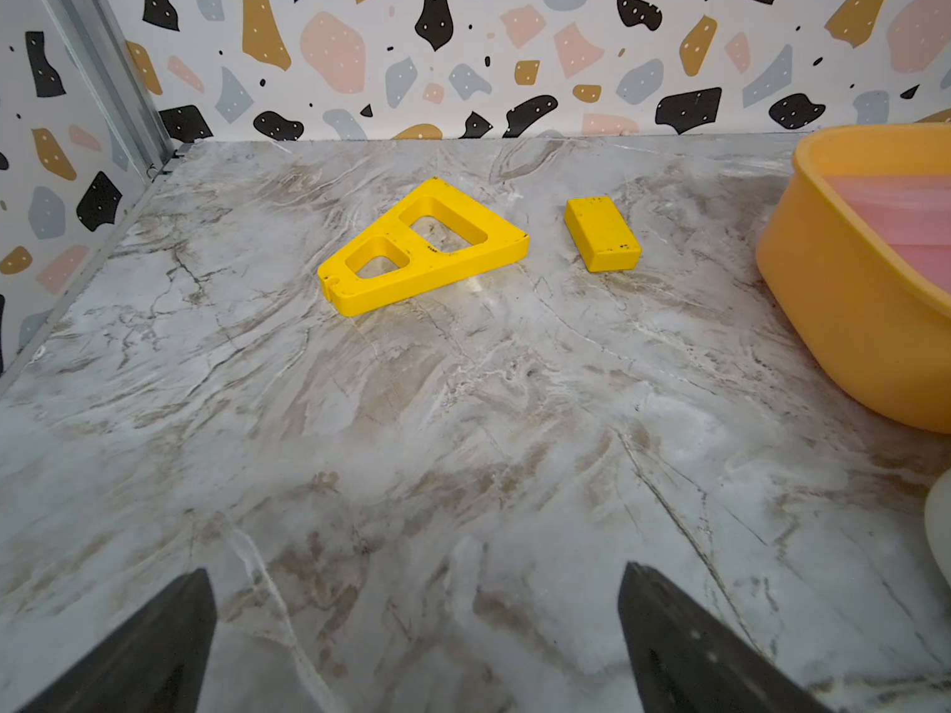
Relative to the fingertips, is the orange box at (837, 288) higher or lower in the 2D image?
higher
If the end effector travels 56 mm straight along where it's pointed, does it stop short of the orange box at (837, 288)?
yes
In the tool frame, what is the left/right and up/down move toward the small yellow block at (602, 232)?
right 119 mm and up 31 mm
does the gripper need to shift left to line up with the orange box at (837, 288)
no
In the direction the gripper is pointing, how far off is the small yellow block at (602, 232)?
211 mm
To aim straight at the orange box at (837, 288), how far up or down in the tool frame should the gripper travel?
up 26 mm
